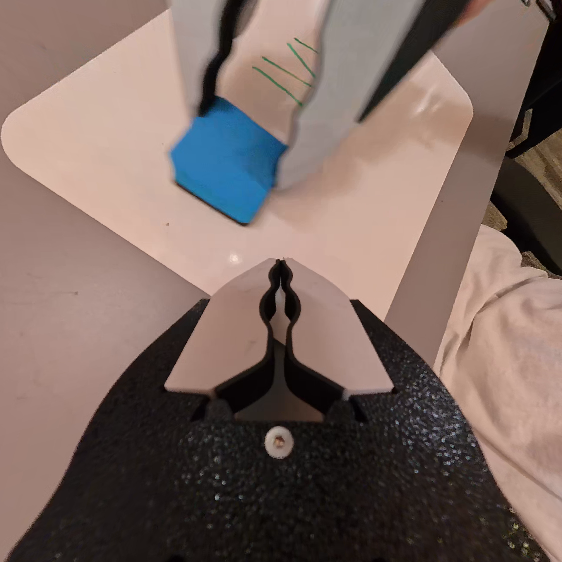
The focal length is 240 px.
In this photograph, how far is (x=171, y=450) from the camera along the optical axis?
0.157ft

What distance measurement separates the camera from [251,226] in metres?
0.145

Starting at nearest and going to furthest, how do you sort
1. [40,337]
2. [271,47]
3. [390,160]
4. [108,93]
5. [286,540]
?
[286,540], [40,337], [108,93], [271,47], [390,160]

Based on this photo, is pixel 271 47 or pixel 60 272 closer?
pixel 60 272

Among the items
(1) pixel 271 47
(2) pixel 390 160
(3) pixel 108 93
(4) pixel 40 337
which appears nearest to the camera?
(4) pixel 40 337

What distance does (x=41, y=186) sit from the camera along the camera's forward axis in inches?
4.38

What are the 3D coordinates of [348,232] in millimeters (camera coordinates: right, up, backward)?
(49, 35, -171)

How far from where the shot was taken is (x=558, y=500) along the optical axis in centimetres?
17.5

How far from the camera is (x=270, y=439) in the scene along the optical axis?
50 mm

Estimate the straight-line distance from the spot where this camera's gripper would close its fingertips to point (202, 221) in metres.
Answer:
0.051

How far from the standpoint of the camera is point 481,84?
265 mm

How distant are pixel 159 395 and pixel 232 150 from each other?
0.118m

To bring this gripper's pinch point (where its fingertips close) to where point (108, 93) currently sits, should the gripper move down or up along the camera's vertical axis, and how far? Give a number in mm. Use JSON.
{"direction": "up", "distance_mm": 90}

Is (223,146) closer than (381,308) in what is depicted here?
Yes

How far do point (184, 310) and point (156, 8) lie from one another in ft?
0.601

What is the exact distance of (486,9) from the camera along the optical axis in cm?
29.4

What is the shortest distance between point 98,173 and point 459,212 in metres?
0.279

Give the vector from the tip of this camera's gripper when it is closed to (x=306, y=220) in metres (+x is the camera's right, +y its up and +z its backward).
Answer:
(0.018, 0.030, -0.017)

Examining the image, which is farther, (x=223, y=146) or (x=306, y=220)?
(x=306, y=220)

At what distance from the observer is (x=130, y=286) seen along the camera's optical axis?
119mm

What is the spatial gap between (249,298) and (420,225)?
0.176m

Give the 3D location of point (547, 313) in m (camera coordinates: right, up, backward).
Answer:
(0.269, -0.033, -0.238)

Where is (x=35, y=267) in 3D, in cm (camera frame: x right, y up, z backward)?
(-11.1, 0.6, -10.6)

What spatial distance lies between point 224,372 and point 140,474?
0.027 m

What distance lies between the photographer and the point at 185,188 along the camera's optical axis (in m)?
0.134

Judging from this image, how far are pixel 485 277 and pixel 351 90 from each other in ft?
1.002

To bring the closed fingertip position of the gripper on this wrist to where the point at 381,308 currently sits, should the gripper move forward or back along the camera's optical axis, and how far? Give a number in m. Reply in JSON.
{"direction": "forward", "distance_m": 0.029}
